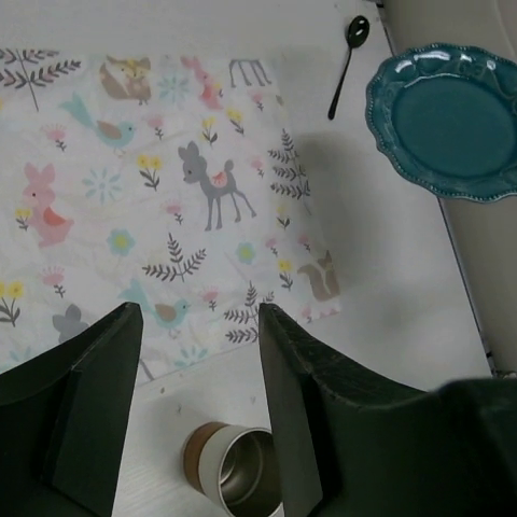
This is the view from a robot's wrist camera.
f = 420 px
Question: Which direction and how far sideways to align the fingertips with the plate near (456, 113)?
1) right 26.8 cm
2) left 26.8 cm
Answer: 1)

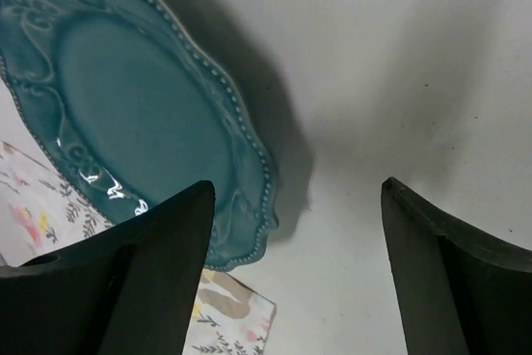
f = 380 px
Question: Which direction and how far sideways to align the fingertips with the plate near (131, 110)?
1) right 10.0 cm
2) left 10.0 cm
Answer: 2)

